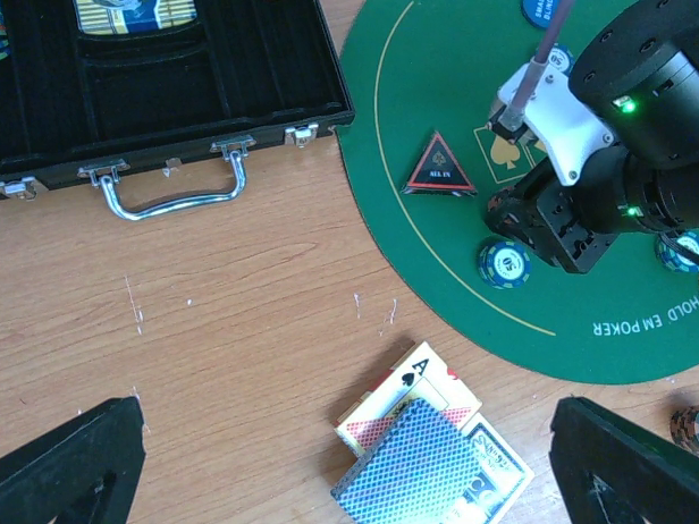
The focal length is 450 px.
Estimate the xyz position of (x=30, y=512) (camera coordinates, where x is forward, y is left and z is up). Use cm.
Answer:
(6.2, 4.6, -3.6)

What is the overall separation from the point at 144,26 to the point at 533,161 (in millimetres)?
357

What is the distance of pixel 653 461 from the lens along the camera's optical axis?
0.211 ft

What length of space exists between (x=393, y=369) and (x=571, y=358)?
0.163m

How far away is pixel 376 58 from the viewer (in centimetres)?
41.1

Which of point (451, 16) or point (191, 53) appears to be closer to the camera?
point (191, 53)

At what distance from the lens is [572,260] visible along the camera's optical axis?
0.298 meters

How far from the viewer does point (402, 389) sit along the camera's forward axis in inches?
12.86

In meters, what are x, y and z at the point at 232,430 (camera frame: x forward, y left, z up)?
(0.319, 0.085, -0.122)

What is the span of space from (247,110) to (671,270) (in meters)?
0.407

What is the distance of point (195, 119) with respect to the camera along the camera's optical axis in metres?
0.347

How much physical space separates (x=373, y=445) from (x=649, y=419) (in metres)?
0.254

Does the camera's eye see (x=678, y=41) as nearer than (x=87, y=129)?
Yes

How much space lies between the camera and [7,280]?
0.314 meters

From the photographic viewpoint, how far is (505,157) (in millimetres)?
413

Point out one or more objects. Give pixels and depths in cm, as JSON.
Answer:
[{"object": "green mat", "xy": [439, 93], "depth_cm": 41.5}, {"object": "table", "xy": [247, 332], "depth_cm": 33.7}]

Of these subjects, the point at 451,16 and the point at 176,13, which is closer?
the point at 176,13

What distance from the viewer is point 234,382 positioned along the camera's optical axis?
327 millimetres
